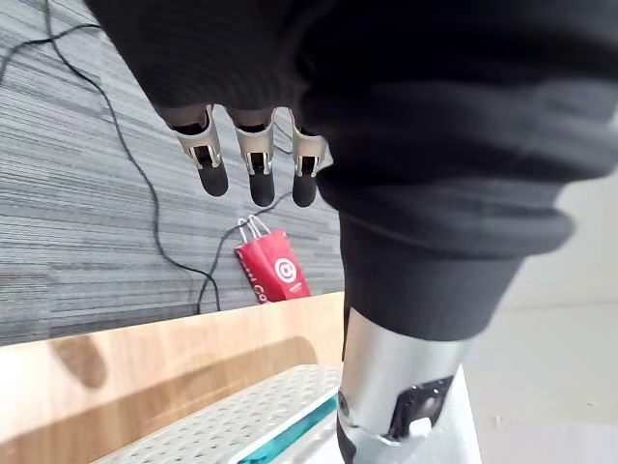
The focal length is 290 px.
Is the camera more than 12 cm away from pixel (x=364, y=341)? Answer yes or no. No.
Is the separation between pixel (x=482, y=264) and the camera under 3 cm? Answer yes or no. No.
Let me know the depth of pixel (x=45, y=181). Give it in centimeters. Approx. 51.7 cm.
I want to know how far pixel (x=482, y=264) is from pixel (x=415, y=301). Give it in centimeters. Approx. 1.4 cm.
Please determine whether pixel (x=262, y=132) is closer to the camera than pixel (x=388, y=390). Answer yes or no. No.
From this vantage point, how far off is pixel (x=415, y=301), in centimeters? Approx. 5.8 cm.
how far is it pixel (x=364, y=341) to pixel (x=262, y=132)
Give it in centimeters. Approx. 12.4 cm.
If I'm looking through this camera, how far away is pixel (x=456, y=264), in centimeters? Approx. 5.4 cm.
